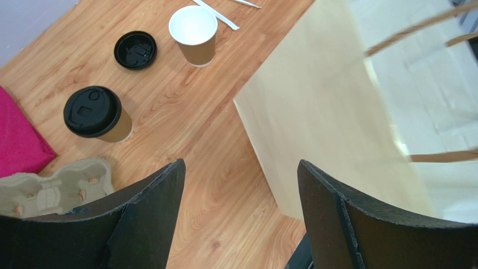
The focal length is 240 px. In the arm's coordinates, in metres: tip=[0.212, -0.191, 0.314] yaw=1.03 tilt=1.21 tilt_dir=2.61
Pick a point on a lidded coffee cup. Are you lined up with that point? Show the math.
Lidded coffee cup: at (95, 114)
Going straight down, the gripper lands at: (244, 203)
Error right in the picture ≈ -0.235 m
Error up in the picture ≈ 0.125 m
Picture right, in the arm's axes = (cos(yaw), sin(yaw)) = (cos(1.03), sin(1.03)) = (0.515, 0.857)
Picture up, in the arm's axes = (-sin(yaw), cos(yaw)) = (-0.857, 0.515)
Move = error right * picture right + error up * picture up = -0.235 * (0.515, 0.857) + 0.125 * (-0.857, 0.515) = (-0.228, -0.137) m
Goal = tip + move = (0.212, -0.191) + (-0.228, -0.137) = (-0.016, -0.328) m
Length of the move = sqrt((-0.228)^2 + (-0.137)^2) = 0.266 m
Lined up (within 0.02 m)? 0.266 >= 0.02, so no
